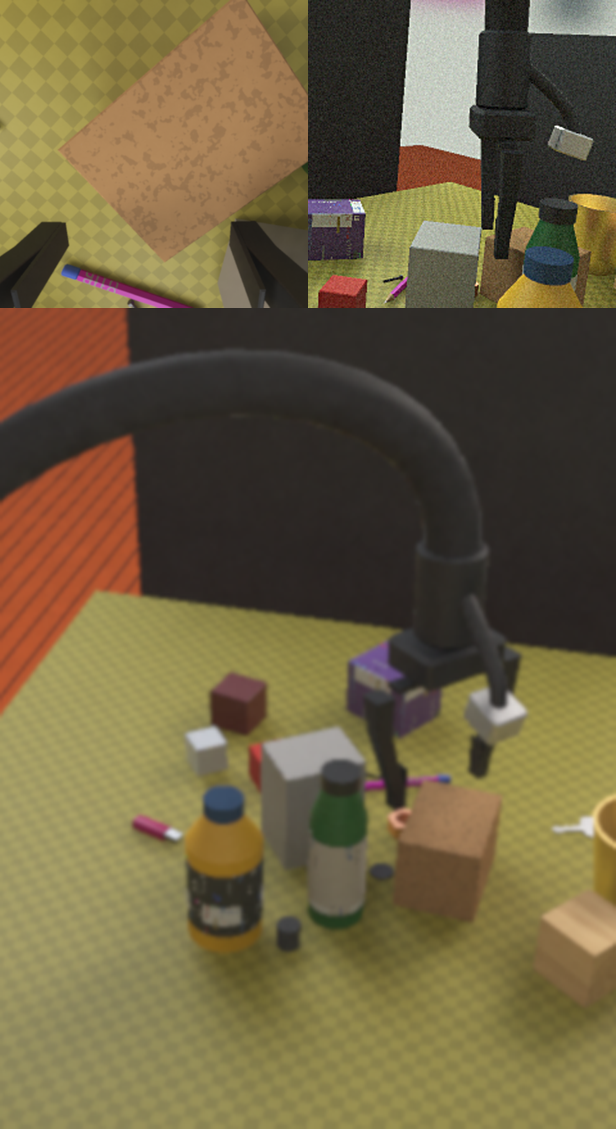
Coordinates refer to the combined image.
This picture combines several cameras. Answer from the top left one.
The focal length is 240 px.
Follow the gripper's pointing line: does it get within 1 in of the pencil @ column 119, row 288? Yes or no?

no

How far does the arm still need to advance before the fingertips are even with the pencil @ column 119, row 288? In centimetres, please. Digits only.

4.6

